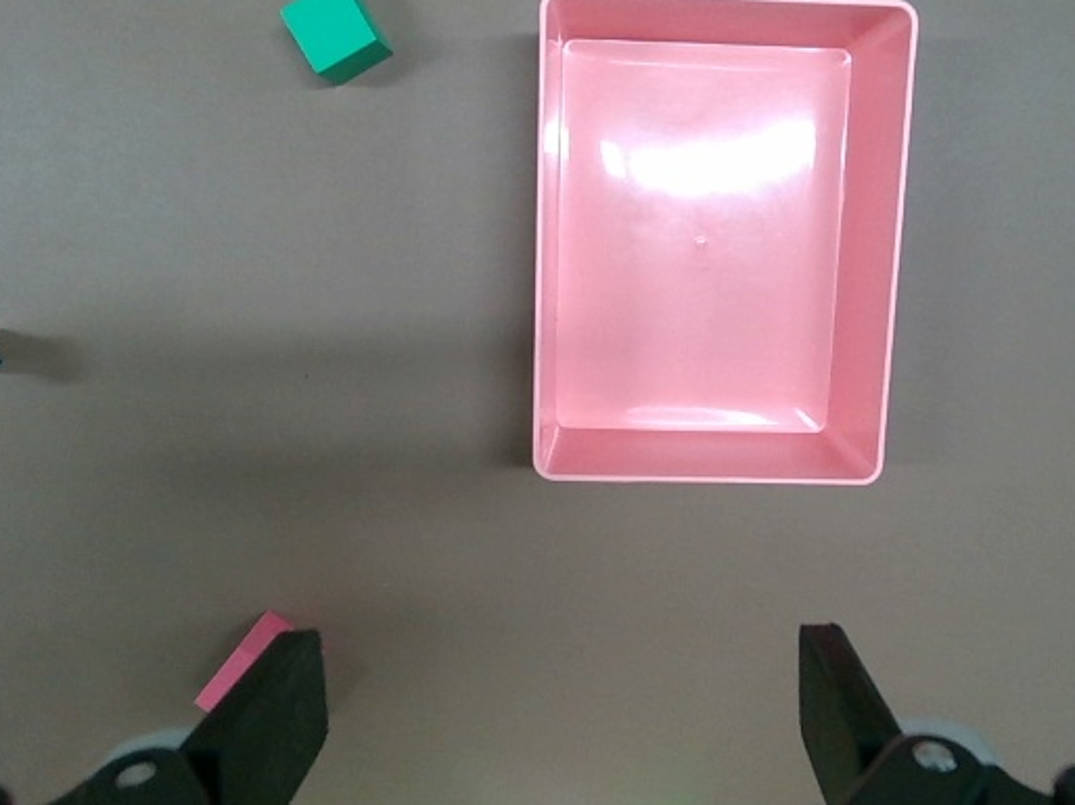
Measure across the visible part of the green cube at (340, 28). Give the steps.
Physical size ~ 5.2 cm
Opposite edges: (302, 52), (366, 13)
Size in the image = sqrt((366 - 302)**2 + (52 - 13)**2) = 75 px
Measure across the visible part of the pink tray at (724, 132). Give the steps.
Physical size ~ 25.4 cm
Opposite edges: (539, 232), (898, 241)
Size in the image = sqrt((898 - 539)**2 + (241 - 232)**2) = 359 px
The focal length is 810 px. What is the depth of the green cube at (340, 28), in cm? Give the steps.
Depth = focal length * physical size / size in the image = 810 * 5.2 / 75 = 56.2 cm
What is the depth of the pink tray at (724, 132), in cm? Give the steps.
Depth = focal length * physical size / size in the image = 810 * 25.4 / 359 = 57.3 cm
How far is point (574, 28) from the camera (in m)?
0.578
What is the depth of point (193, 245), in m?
0.619
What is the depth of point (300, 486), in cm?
65.1
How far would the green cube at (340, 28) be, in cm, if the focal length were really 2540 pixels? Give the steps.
Depth = focal length * physical size / size in the image = 2540 * 5.2 / 75 = 176.1 cm
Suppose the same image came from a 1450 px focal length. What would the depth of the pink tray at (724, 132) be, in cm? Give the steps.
Depth = focal length * physical size / size in the image = 1450 * 25.4 / 359 = 102.6 cm
